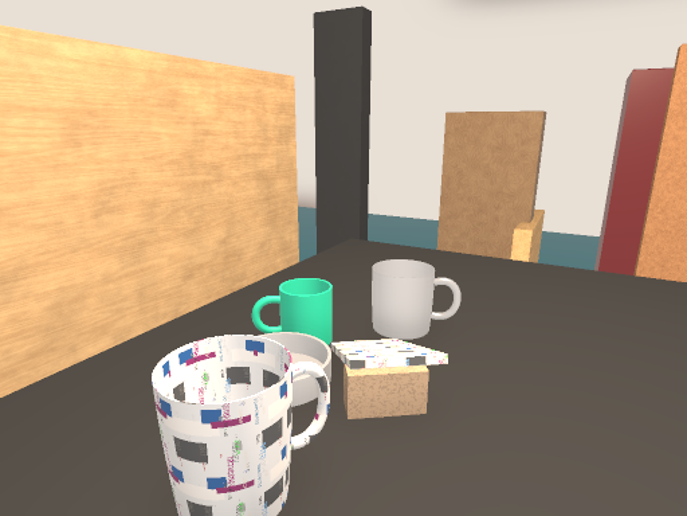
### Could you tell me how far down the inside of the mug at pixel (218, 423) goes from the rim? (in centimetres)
10.8

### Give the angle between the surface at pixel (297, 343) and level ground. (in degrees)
89

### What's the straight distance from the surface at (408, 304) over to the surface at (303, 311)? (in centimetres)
13.8

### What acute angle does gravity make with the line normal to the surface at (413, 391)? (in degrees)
90

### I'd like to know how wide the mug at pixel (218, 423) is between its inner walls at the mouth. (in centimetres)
9.4

